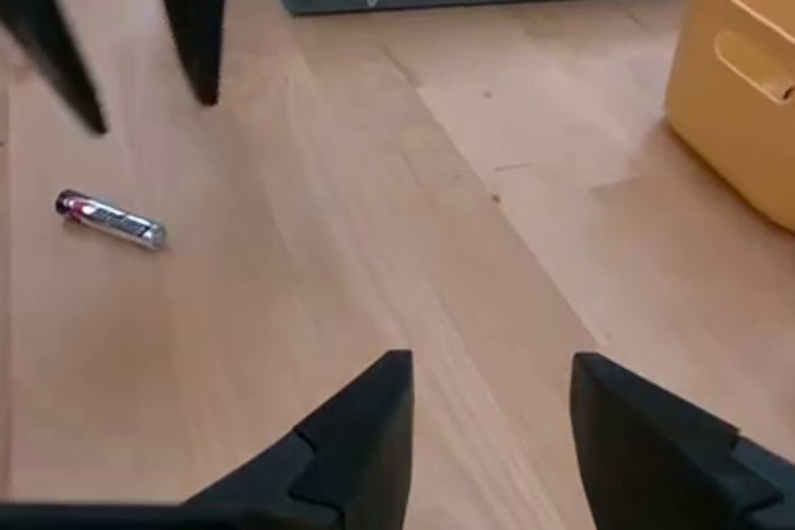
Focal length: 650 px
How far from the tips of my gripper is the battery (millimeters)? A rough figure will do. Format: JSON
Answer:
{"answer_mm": 181}
